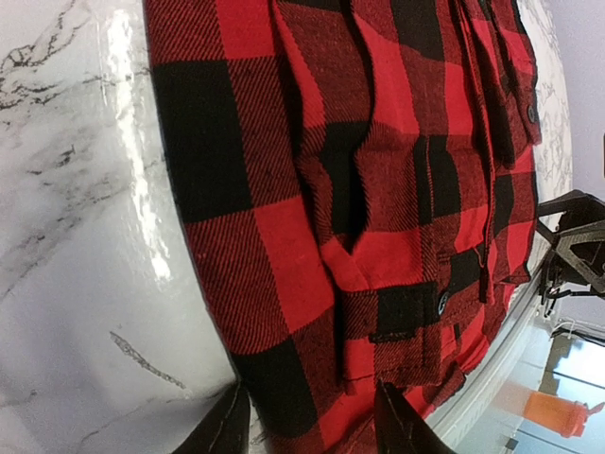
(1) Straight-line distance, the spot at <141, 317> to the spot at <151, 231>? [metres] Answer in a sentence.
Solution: It's about 0.023 m.
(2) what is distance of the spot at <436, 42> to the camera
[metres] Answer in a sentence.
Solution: It's about 0.119 m away.
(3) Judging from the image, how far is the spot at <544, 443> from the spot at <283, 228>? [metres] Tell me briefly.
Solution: About 3.424 m.
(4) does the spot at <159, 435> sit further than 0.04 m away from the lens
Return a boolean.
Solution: true
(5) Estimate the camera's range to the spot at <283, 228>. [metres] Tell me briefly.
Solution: Around 0.089 m.
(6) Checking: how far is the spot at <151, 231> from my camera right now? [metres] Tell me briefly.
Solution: Close to 0.074 m.
